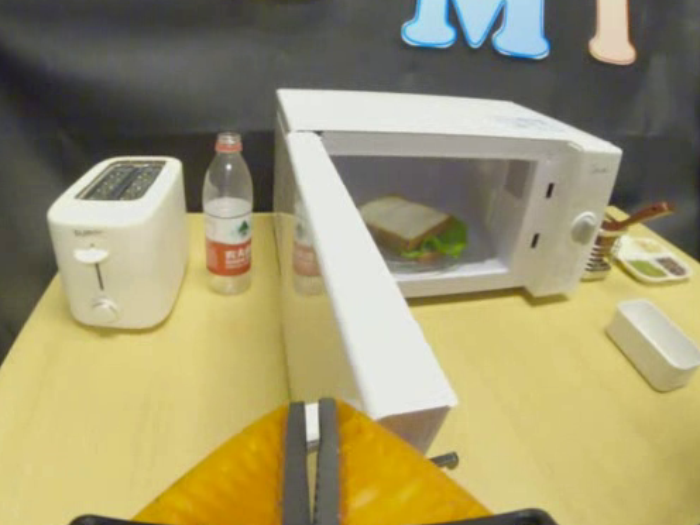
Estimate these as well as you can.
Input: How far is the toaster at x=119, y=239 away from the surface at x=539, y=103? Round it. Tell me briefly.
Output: They're about 35 inches apart.
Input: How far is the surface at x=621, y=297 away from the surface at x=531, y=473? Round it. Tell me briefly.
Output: They're about 17 inches apart.
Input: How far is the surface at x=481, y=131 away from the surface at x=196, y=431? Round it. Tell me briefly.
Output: They're about 19 inches apart.
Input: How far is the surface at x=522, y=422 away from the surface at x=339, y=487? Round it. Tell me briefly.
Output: They're about 16 inches apart.
